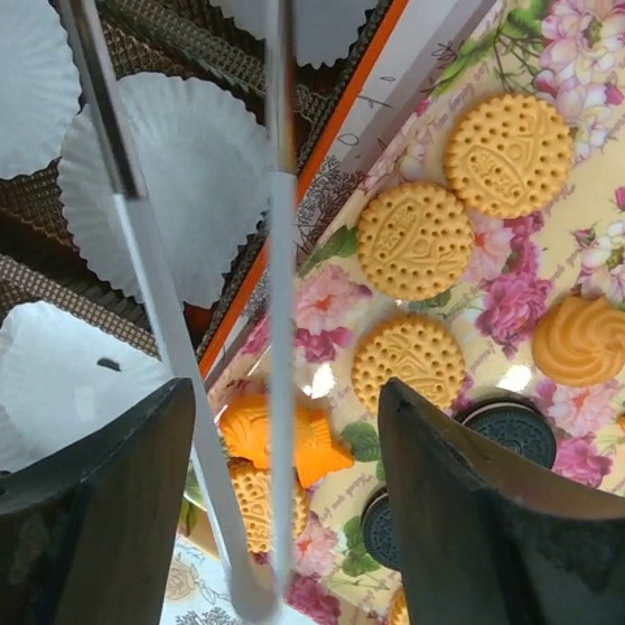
Counting pixel columns from the left edge, does the round tan cookie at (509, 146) come after the middle column?
Options: no | yes
yes
Would a small leftward shift of the gripper, as seen by the wrist camera, take it toward or away from the round tan cookie?
Options: toward | away from
away from
